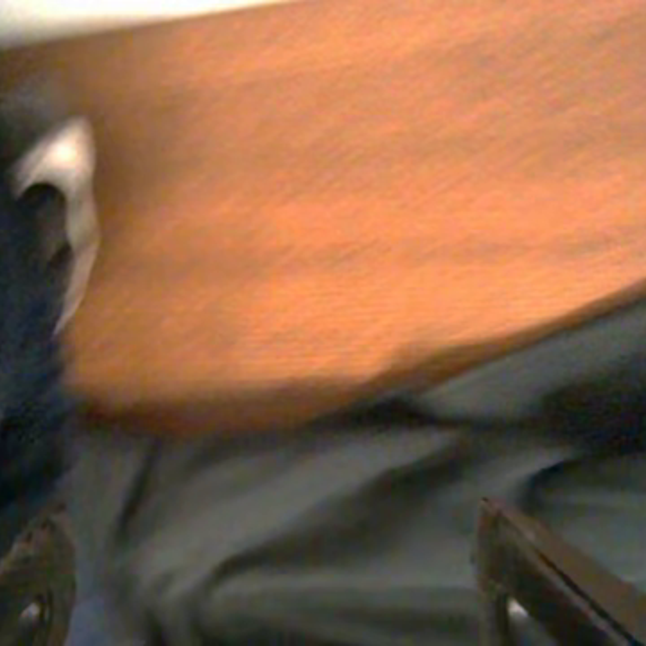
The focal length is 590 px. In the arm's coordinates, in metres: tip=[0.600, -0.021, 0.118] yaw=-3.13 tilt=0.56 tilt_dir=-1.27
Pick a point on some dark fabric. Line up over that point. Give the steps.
Dark fabric: pixel (456, 485)
Spot straight below the gripper: (333, 441)
Error right in the picture: about 0.044 m
Error up in the picture: about -0.015 m
Picture right, in the arm's axes = (cos(yaw), sin(yaw)) = (cos(-3.13), sin(-3.13)) = (-1.000, -0.012)
Picture up, in the arm's axes = (-sin(yaw), cos(yaw)) = (0.012, -1.000)
Move = error right * picture right + error up * picture up = 0.044 * (-1.000, -0.012) + (-0.015) * (0.012, -1.000) = (-0.044, 0.014) m
New position = tip + move = (0.600, -0.021) + (-0.044, 0.014) = (0.556, -0.007) m
Distance to move = sqrt((-0.044)^2 + 0.014^2) = 0.046 m
Lined up to begin with (within 0.02 m)? 0.046 >= 0.02, so no
